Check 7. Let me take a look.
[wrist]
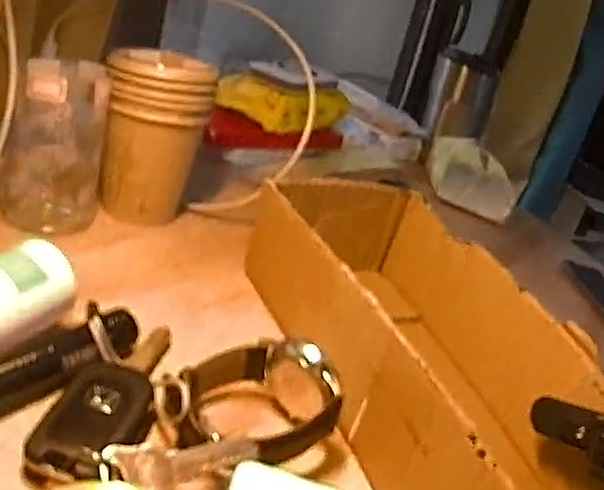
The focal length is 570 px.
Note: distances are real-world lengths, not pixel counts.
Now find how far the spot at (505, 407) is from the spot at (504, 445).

about 23 mm

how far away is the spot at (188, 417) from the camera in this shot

about 211 mm

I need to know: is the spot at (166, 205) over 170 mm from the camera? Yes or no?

yes

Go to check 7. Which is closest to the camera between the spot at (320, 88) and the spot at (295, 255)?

the spot at (295, 255)

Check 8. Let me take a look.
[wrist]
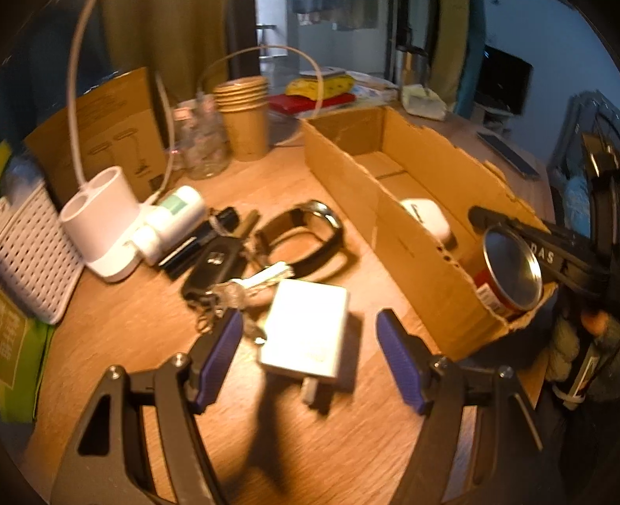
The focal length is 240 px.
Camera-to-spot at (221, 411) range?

about 119 mm

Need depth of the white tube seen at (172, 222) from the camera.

about 185 mm

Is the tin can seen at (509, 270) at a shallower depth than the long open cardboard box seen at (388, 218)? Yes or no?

yes

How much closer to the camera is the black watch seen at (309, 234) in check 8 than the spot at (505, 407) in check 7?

98 mm

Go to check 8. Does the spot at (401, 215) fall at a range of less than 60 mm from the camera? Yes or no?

no

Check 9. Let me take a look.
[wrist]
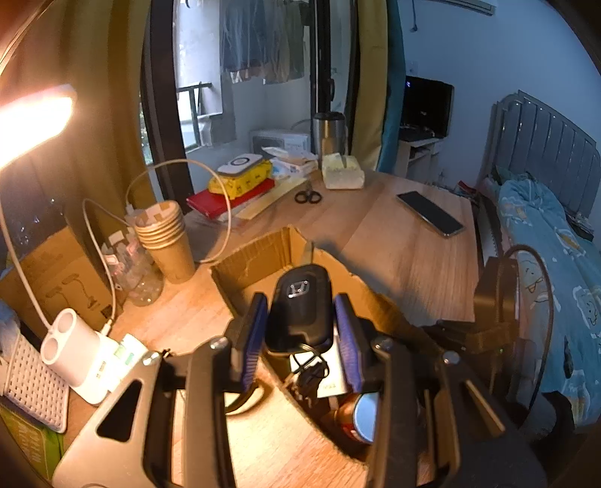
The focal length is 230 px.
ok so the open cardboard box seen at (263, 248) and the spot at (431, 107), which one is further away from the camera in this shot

the spot at (431, 107)

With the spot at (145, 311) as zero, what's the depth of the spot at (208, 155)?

about 1734 mm

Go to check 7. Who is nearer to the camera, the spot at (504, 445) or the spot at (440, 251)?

the spot at (504, 445)

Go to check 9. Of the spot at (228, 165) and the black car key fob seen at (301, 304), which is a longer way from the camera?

the spot at (228, 165)

